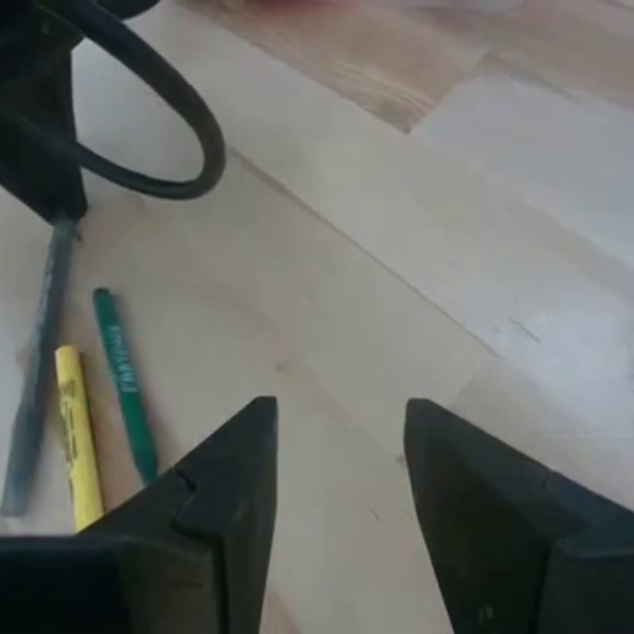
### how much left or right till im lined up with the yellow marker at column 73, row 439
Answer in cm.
About 9.1 centimeters left, I think.

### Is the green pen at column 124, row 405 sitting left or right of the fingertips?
Left, I think.

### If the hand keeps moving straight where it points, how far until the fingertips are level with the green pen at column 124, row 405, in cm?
About 9.4 centimeters, forward only.

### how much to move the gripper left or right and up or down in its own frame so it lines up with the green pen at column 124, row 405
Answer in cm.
Go 7.3 centimeters left and 4.9 centimeters down.

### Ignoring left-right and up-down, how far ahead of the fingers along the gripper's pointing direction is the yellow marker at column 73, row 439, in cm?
It's 8.8 centimeters.

